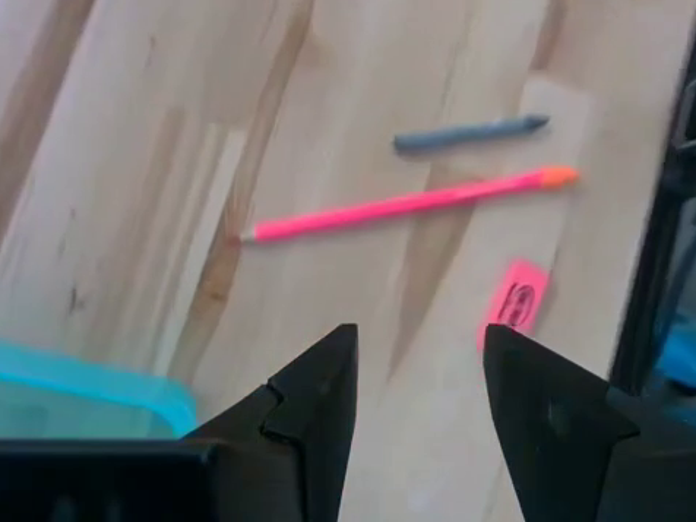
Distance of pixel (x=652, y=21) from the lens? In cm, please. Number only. 27.1
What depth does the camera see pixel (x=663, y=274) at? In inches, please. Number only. 10.3
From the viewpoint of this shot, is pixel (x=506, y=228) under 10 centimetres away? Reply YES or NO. NO.
